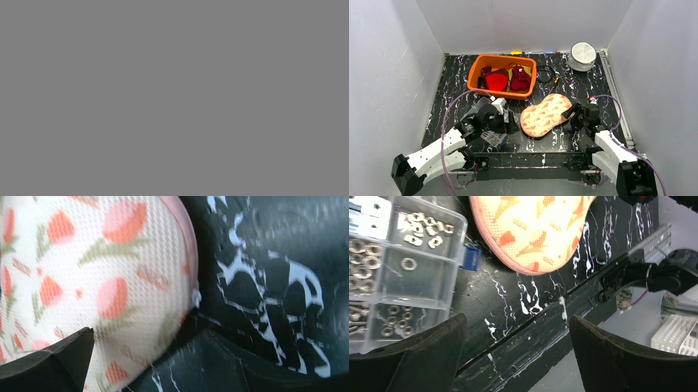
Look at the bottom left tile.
[request] How far away is the bag at pixel (92, 272) from the hand's fingertips? Answer in inches. Reply in plain English.
[reply] I estimate 2.0 inches.
